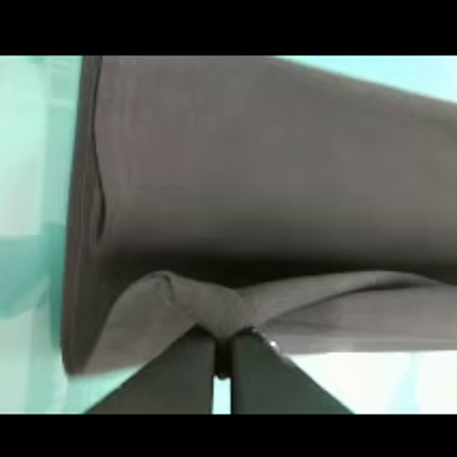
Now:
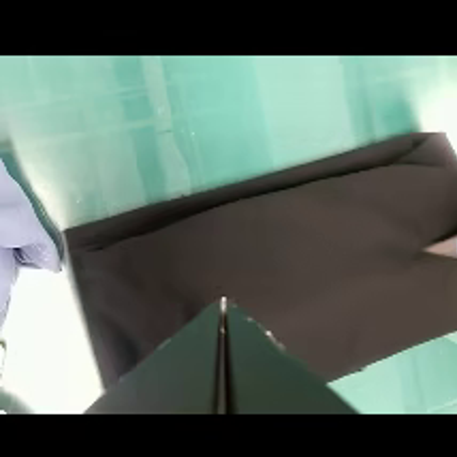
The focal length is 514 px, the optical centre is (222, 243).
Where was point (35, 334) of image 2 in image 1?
out of view
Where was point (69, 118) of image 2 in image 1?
out of view
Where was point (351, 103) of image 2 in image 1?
out of view
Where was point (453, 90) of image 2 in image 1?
out of view
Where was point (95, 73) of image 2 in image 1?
out of view
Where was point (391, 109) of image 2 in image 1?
out of view
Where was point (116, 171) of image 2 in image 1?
out of view
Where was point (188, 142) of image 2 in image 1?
out of view
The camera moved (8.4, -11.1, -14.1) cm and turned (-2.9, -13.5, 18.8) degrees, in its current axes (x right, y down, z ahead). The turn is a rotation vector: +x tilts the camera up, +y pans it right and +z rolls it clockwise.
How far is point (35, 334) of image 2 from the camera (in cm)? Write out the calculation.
Match in image 1: out of view, so can't triangulate
Depth ≈ 40.7 cm
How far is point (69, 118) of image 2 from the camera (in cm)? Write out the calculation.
Match in image 1: out of view, so can't triangulate
Depth ≈ 41.4 cm
